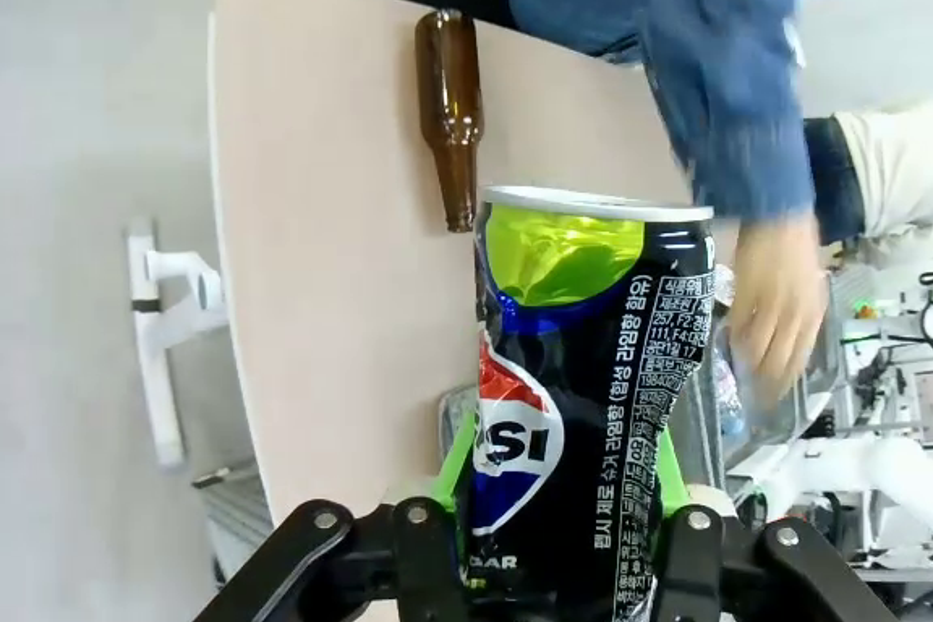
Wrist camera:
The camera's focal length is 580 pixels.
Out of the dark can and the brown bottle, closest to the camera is the dark can.
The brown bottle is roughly 6 cm across.
